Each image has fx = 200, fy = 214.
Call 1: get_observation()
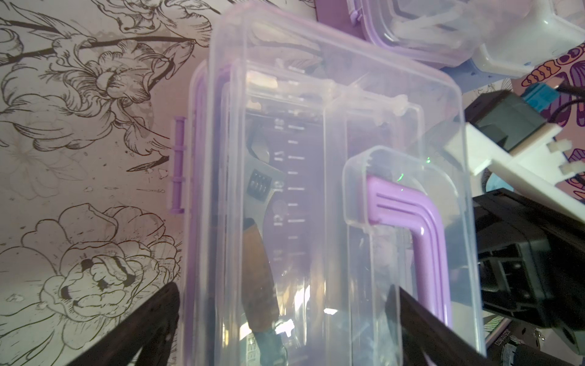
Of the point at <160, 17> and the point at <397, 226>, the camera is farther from the point at <160, 17>.
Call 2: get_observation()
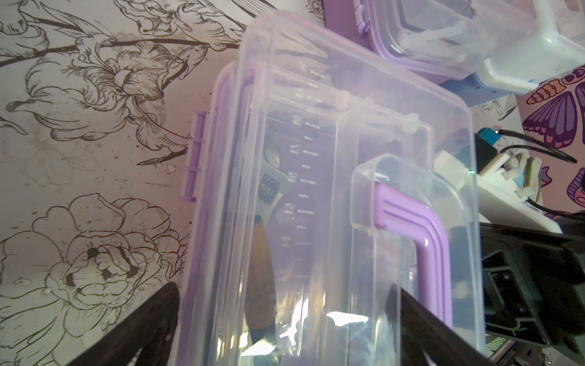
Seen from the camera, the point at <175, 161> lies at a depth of 17.4 centimeters.
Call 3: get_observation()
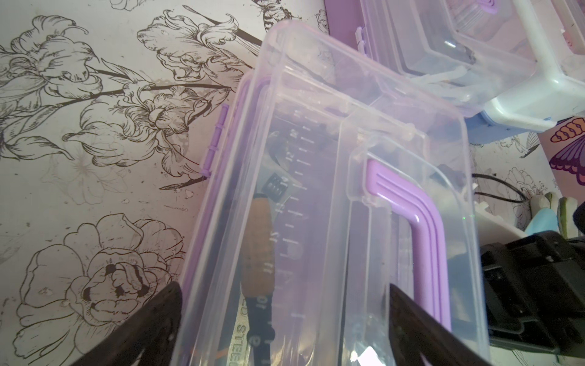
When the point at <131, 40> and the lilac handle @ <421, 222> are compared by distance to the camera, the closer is the lilac handle @ <421, 222>.
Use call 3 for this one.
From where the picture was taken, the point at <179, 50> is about 21.3 centimeters away.
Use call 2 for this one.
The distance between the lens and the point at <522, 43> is 21.7 centimeters.
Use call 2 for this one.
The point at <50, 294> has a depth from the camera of 13.6 centimeters.
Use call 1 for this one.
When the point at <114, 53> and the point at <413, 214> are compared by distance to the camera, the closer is the point at <413, 214>.
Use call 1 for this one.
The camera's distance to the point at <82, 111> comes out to 15.1 centimeters.
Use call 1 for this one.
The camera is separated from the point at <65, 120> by 14.6 centimeters.
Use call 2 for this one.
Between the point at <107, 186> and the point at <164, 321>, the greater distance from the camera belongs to the point at <107, 186>.
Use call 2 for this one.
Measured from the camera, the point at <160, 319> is 8.1 centimeters away.
